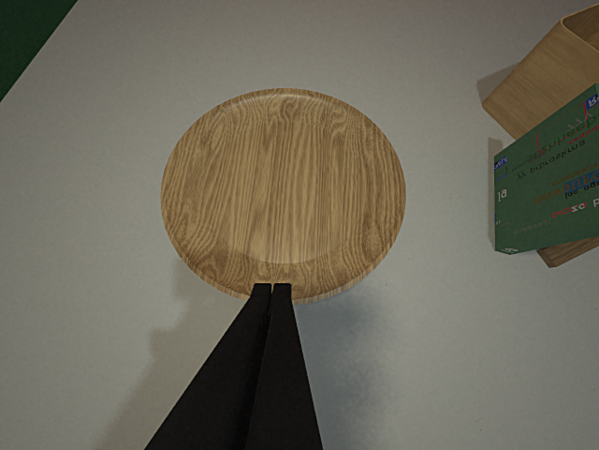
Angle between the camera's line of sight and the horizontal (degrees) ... 71 deg
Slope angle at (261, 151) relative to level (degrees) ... 0 deg
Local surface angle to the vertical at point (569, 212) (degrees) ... 0 deg
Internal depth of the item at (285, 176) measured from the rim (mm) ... 16 millimetres
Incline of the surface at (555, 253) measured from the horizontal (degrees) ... 0 deg
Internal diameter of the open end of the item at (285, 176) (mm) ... 263 millimetres
